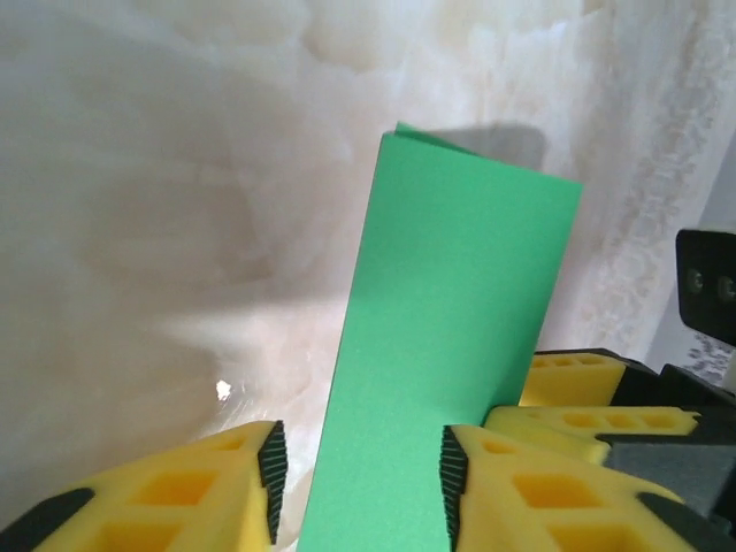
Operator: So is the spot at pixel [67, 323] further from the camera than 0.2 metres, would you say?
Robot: No.
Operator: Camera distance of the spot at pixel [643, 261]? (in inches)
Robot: Maybe 14.5 inches.
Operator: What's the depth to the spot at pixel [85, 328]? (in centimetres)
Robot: Looks like 7.1 centimetres.
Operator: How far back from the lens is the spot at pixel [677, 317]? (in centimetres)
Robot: The camera is 59.9 centimetres from the spot at pixel [677, 317].
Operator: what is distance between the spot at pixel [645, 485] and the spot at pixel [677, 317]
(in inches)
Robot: ~25.9 inches
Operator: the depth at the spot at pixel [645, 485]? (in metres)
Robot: The depth is 0.066 metres.
